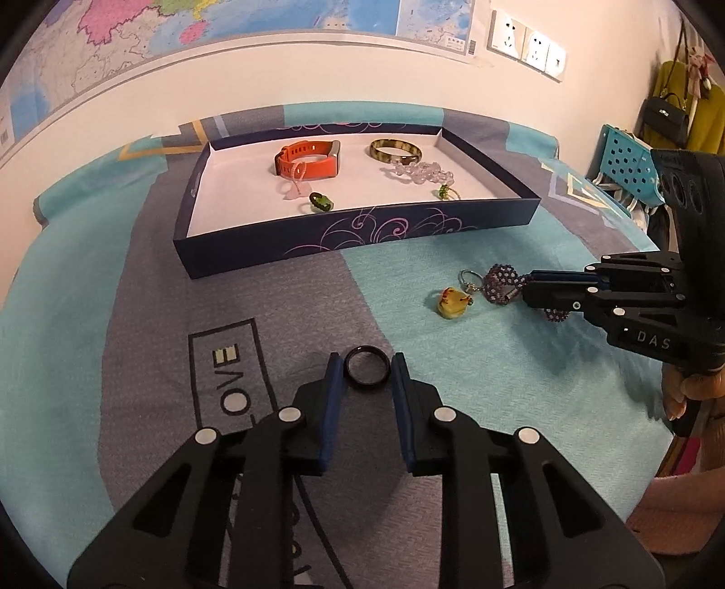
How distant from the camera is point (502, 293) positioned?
0.529 ft

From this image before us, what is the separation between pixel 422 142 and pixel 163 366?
0.37 metres

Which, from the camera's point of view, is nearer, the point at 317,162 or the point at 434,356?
the point at 434,356

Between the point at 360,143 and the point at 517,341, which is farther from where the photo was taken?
the point at 360,143

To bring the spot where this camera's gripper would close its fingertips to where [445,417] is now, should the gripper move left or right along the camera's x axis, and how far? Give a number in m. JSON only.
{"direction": "right", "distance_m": 0.024}

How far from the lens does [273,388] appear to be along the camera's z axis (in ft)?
0.39

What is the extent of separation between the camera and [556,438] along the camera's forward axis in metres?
0.11

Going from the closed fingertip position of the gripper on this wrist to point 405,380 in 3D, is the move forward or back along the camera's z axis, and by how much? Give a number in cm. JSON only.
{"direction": "back", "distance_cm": 3.3}

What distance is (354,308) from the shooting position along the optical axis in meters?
0.15

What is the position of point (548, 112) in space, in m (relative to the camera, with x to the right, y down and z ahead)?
(0.424, -0.416, 0.439)

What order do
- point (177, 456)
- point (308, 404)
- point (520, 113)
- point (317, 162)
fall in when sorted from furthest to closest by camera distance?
point (520, 113) → point (317, 162) → point (308, 404) → point (177, 456)

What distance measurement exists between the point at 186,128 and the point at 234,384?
0.33m

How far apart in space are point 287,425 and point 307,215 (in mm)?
115

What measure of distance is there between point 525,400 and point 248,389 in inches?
5.51

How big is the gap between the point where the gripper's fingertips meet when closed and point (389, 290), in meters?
0.05

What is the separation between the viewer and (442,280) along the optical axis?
17.4cm

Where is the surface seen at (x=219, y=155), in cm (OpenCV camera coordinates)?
(-16.0, -15.0, 24.9)

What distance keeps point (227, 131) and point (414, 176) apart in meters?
0.24

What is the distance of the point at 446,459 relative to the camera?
65 millimetres

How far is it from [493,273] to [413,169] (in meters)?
0.16

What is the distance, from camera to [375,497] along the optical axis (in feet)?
0.30

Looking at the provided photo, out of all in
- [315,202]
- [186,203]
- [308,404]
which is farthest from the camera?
[315,202]

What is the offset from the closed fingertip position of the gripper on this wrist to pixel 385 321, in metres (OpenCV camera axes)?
(0.012, -0.019, 0.019)

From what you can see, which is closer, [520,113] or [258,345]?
[258,345]

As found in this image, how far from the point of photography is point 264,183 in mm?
229

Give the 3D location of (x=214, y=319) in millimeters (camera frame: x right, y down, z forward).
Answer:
(-83, 15, 137)

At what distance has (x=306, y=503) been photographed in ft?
0.28
